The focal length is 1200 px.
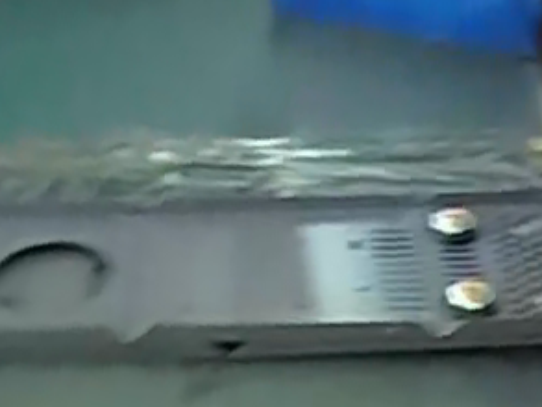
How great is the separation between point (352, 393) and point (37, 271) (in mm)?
247

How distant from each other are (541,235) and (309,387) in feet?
0.700

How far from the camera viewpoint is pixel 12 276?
0.864m

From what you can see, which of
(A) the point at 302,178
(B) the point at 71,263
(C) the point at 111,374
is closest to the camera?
(C) the point at 111,374

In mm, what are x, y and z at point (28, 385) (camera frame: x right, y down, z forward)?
(-154, 116, 781)

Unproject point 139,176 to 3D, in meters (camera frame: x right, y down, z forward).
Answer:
(-0.105, -0.022, 0.969)

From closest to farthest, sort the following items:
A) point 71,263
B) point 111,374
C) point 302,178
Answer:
point 111,374 → point 71,263 → point 302,178

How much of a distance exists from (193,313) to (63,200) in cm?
19.4

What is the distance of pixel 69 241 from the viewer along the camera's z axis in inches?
35.29

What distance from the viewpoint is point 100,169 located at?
3.220 ft

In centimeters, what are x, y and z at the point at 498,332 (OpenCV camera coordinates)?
(15.0, 8.5, 78.9)

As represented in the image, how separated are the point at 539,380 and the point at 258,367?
0.183 metres

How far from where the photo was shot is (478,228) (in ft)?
2.835

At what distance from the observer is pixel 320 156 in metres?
0.989

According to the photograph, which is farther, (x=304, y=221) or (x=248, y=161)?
(x=248, y=161)

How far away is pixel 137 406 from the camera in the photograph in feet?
2.530

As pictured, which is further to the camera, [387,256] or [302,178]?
[302,178]

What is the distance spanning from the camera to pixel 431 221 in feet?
2.845

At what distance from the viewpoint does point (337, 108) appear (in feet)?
3.284

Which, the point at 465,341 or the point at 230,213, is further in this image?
the point at 230,213

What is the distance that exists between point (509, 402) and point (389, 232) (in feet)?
0.539

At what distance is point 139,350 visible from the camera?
785mm

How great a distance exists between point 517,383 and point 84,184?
1.244 feet
